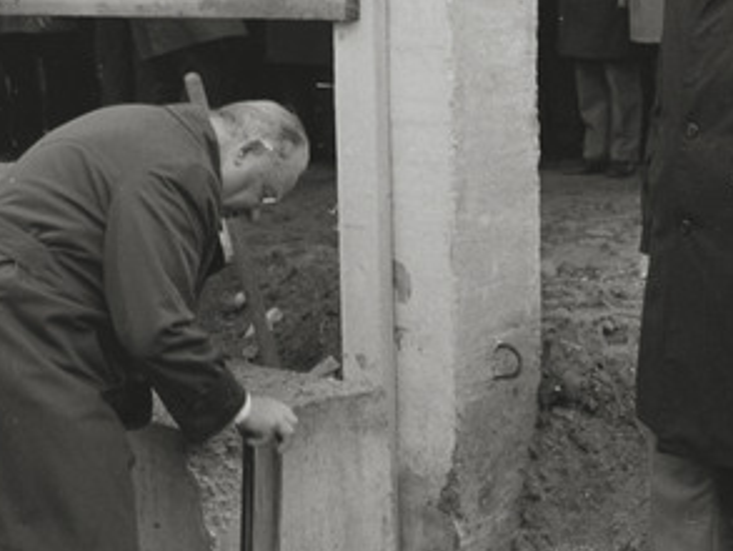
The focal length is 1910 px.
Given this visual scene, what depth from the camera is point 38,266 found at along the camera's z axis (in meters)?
4.83

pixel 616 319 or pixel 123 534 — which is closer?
pixel 123 534

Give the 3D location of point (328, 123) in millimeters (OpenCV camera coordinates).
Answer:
(-215, -891, 11376)

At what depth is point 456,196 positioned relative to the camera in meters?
5.83

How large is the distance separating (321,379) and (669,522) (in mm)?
1421

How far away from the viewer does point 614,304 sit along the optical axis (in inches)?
262

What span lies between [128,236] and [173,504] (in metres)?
1.16

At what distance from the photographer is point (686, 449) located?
4820 mm

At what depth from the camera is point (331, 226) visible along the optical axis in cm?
833

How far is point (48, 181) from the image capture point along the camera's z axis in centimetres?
492

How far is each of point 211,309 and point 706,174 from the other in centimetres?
330

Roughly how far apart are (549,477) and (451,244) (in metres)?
0.89

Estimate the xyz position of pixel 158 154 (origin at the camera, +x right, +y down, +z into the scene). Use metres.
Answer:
(-0.51, -0.30, 4.86)

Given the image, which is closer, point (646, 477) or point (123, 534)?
point (123, 534)

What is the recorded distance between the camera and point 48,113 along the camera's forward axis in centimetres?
1204

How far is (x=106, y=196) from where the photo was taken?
486cm

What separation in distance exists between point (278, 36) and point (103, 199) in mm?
5787

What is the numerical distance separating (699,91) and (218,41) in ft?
19.4

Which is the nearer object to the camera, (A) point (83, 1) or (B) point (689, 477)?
(B) point (689, 477)

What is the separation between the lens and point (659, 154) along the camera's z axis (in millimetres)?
4854

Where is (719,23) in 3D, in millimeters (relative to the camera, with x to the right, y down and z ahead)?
(871, -624, 4680)
